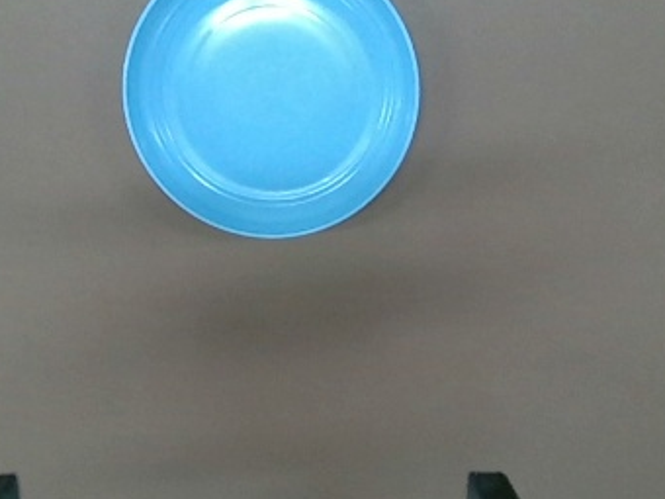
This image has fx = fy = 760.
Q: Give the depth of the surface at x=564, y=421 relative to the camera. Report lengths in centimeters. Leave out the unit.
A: 60.0
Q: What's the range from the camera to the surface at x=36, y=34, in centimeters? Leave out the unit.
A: 50.0
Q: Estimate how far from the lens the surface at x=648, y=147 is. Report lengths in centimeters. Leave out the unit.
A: 54.2
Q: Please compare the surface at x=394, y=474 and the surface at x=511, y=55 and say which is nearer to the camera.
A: surface at x=511, y=55
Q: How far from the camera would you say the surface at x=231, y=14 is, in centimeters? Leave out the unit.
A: 49.8
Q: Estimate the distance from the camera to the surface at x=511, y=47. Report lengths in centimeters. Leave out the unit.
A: 51.8
